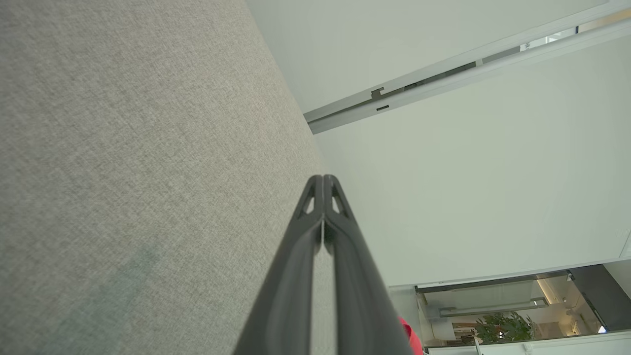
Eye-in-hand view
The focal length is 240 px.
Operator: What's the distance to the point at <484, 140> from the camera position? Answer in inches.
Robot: Roughly 27.9in
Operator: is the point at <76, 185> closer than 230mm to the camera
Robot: Yes
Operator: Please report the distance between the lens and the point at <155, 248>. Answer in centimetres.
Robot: Roughly 13.8cm
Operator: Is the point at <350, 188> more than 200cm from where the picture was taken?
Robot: No
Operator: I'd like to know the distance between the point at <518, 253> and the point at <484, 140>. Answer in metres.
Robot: Roughly 0.610m
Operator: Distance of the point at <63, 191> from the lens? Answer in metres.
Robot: Roughly 0.107m
